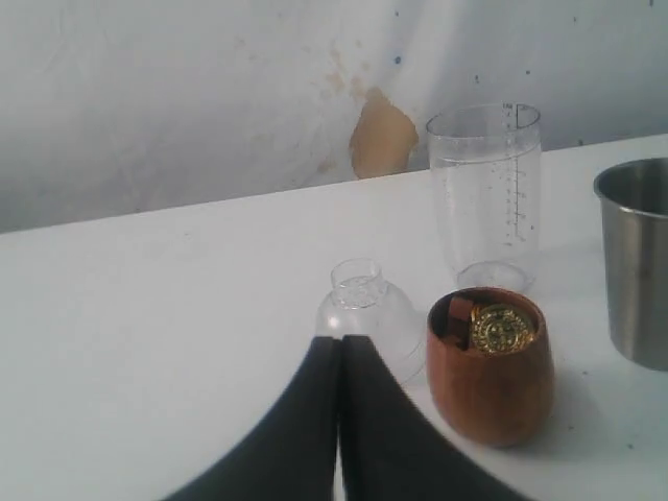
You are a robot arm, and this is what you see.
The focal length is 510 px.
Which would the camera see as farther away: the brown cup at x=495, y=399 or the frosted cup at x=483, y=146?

The frosted cup.

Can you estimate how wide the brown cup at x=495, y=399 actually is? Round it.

7 centimeters.

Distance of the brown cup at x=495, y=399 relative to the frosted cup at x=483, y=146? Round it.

19 centimeters.

